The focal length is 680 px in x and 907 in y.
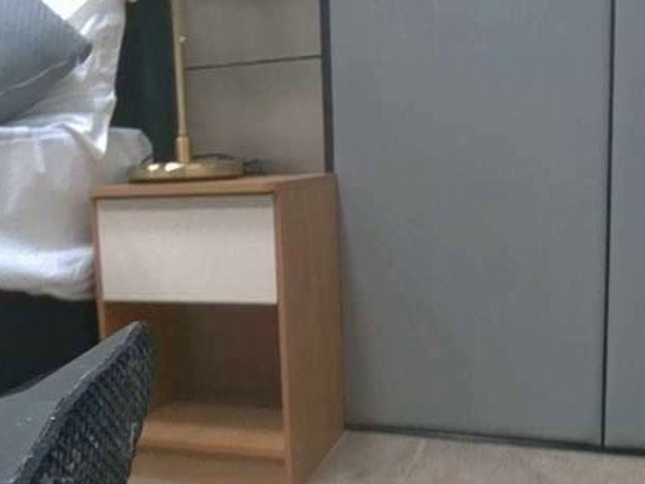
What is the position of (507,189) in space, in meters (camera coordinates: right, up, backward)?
(0.342, 0.072, -1.246)

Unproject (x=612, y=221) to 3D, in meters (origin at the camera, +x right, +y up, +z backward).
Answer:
(0.514, 0.027, -1.176)

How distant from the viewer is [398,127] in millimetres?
1317

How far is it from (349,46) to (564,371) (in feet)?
2.04

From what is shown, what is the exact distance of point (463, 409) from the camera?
1351mm

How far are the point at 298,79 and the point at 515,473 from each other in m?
0.72

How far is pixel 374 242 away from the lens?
4.513ft

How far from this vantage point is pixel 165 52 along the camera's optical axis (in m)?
1.46

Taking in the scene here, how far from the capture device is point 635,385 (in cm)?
120.3

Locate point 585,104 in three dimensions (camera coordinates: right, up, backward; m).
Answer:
(0.457, 0.179, -1.167)

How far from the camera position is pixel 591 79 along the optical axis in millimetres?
1157

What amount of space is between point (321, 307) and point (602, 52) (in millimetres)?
608

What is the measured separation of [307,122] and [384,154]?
0.558ft

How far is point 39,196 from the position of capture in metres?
1.14

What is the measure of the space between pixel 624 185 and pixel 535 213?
0.521ft

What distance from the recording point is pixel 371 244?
4.520ft

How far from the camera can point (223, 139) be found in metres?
1.48

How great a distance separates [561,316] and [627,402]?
17.1 centimetres
